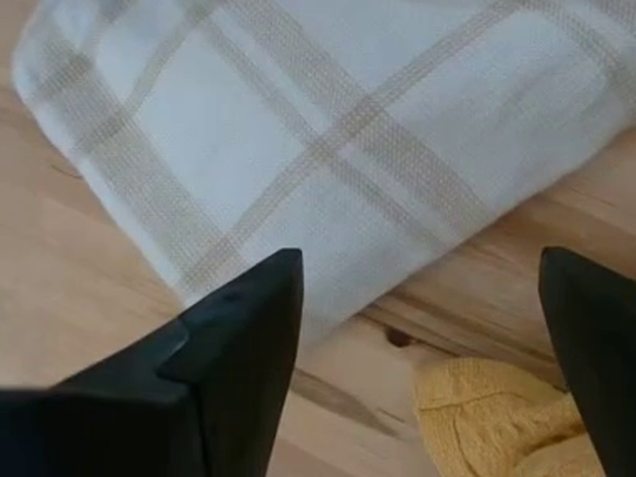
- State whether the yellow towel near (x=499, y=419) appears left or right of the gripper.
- Right, no doubt.
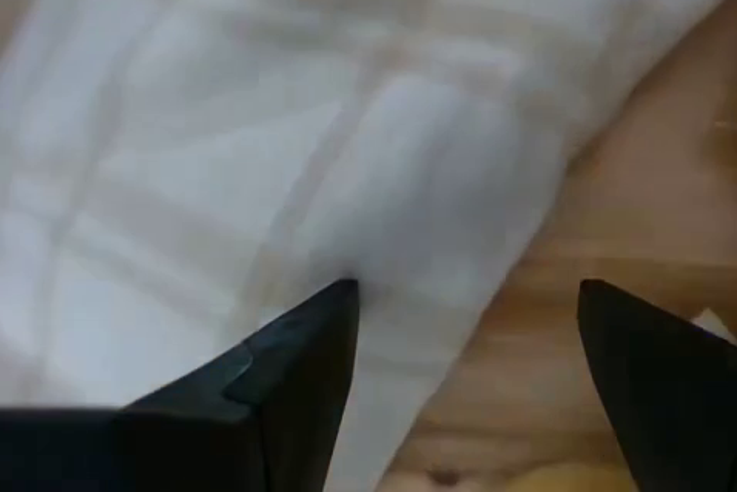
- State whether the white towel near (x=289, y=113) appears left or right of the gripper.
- Left, no doubt.
